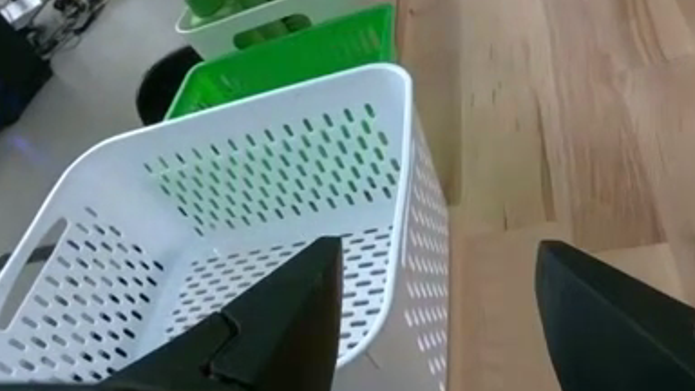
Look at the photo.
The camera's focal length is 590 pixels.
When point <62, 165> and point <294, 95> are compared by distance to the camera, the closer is point <294, 95>.
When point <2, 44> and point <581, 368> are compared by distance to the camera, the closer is point <581, 368>.
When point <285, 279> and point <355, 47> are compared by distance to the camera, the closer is point <285, 279>.
